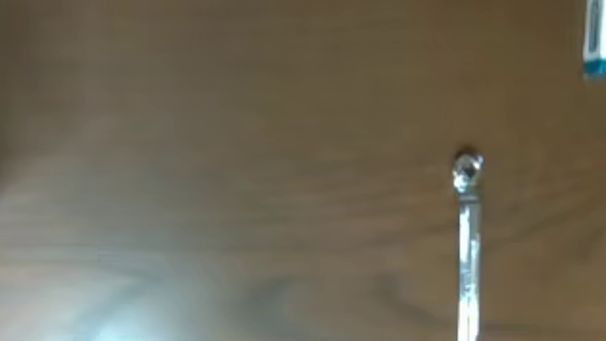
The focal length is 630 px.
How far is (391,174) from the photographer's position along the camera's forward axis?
14.11 inches

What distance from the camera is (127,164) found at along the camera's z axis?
35.5 centimetres

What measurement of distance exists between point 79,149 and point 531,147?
0.828 ft

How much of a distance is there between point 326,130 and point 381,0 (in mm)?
78

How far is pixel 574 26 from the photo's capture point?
355 mm

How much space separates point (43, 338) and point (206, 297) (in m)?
0.089

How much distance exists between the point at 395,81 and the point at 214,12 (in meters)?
0.104

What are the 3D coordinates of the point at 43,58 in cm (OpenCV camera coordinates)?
(-13.1, -5.6, 35.0)

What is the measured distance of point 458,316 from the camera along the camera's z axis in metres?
0.365

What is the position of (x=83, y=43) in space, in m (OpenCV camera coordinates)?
(-0.111, -0.065, 0.350)

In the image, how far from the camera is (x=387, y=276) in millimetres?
362

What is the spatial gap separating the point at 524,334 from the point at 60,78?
30.0 centimetres

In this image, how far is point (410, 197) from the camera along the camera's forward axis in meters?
0.359

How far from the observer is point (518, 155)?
35.9 cm

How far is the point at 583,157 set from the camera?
0.360 metres

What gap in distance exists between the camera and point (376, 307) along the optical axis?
0.363 m

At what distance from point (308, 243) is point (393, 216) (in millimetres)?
51

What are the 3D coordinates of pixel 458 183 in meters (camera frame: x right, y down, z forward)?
(0.092, 0.008, 0.358)
